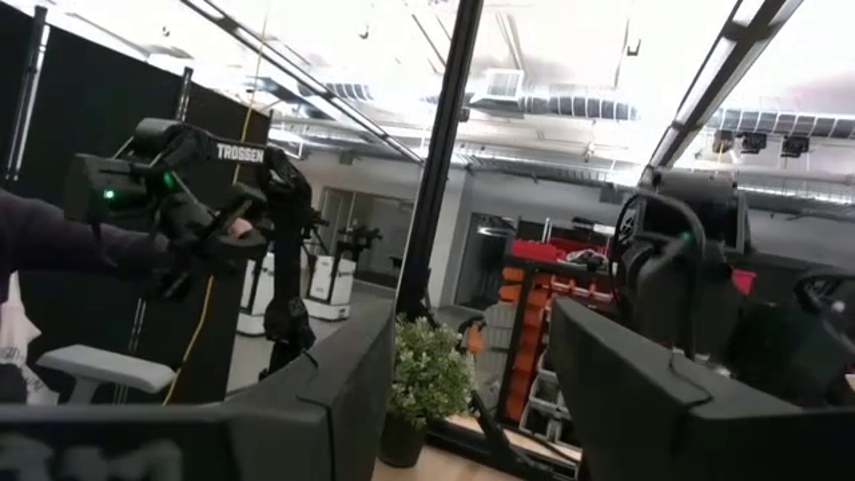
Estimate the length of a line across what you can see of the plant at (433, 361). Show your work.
Actual size ≈ 12.6 cm
Edges: (428, 419), (437, 328)
Size in pixels = √((437 - 428)² + (419 - 328)²) = 91 px
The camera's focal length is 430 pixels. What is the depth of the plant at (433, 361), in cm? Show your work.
Distance = focal length × actual size / size in pixels = 430 × 12.6 / 91 = 59.5 cm
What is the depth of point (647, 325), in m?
0.301
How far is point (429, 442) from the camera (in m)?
0.714
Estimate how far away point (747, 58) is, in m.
1.961
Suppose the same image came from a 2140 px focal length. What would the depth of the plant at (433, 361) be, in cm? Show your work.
Distance = focal length × actual size / size in pixels = 2140 × 12.6 / 91 = 296.3 cm
